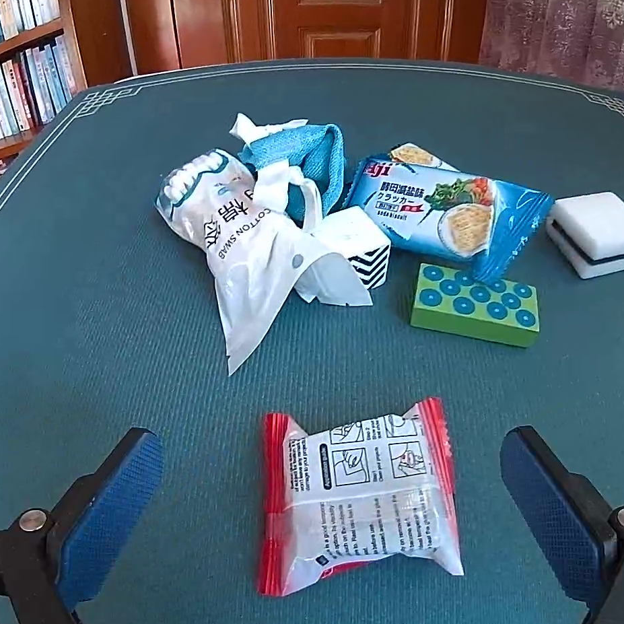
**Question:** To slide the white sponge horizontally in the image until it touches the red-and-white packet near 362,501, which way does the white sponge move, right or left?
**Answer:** Left.

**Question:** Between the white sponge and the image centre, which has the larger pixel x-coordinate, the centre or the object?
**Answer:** The object.

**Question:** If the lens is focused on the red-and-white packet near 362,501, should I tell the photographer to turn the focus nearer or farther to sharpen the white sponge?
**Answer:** Farther.

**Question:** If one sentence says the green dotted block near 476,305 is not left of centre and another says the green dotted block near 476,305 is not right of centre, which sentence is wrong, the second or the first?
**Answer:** The second.

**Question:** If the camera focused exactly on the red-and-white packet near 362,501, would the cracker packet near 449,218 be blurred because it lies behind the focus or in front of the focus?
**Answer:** Behind the focus.

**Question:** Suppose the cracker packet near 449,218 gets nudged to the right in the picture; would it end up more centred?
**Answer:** No.

